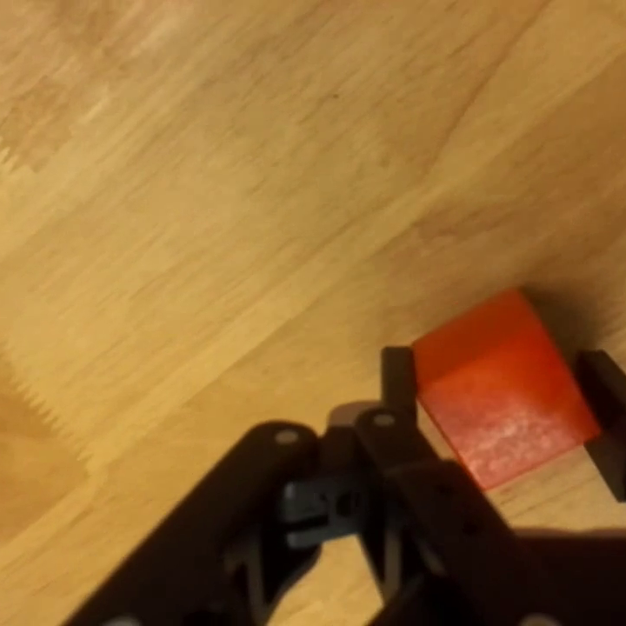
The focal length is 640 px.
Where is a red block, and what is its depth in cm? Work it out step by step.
Location: (502, 396)
Edges: (457, 318), (539, 464)
Size in the image = √((539 − 457)² + (464 − 318)²) = 167 px
Real size ≈ 4.1 cm
Distance = focal length × real size / size in the image = 640 × 4.1 / 167 = 15.7 cm
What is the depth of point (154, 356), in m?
0.193
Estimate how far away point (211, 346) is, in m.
0.189
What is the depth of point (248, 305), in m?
0.184
